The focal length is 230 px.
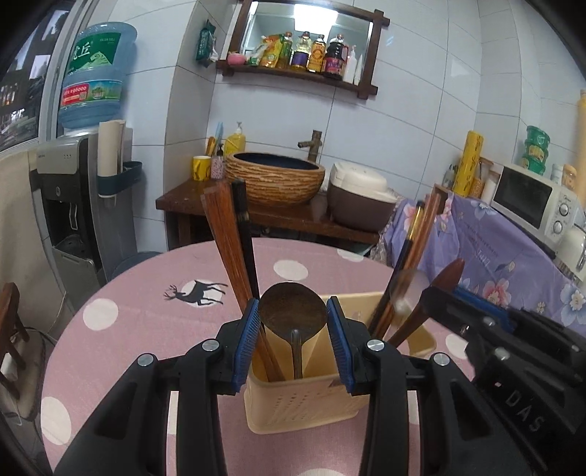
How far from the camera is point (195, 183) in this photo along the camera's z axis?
880mm

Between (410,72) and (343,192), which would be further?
(410,72)

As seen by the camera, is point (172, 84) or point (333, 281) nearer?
point (333, 281)

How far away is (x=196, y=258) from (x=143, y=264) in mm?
117

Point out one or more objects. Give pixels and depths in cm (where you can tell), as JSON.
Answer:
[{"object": "microwave", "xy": [531, 201]}, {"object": "dark wooden spoon", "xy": [293, 311], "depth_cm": 11.3}, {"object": "beige perforated utensil holder", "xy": [304, 406], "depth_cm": 14.1}, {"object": "rice cooker", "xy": [359, 198], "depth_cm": 65.4}, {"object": "water dispenser", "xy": [73, 205]}, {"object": "basin", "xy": [275, 179], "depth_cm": 68.9}]

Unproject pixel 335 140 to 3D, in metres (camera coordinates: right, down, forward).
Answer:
(0.210, -0.528, 1.020)

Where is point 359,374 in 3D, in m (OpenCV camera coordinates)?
(0.023, 0.044, 0.066)

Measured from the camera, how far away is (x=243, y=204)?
127mm

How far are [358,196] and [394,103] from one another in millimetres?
716

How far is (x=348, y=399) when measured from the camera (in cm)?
15.6

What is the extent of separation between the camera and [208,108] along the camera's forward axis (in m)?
0.910

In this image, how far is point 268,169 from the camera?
0.671 m

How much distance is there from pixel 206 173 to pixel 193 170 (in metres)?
0.059

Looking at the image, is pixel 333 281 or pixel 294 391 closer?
pixel 294 391

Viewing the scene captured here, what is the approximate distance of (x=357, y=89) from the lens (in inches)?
32.71

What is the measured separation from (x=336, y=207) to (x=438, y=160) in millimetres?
853

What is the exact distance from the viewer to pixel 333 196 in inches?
28.14

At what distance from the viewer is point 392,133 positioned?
38.90 inches
